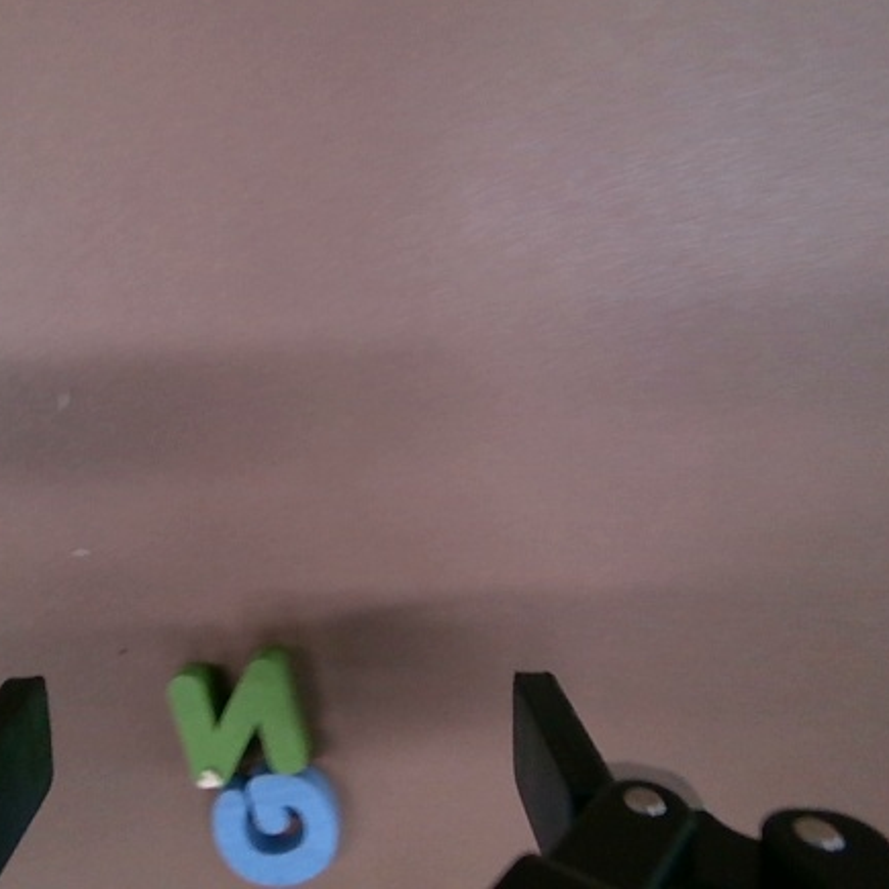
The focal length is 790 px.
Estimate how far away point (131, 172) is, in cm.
19.3
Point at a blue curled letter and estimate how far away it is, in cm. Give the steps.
Position in the image: (276, 822)
Endpoints: (213, 834), (337, 824)
Size in the image = √((337 − 213)² + (834 − 824)²) = 124 px
Actual size ≈ 3.3 cm
Depth = focal length × actual size / size in the image = 790 × 3.3 / 124 = 21.0 cm
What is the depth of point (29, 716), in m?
0.140
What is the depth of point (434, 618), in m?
0.201
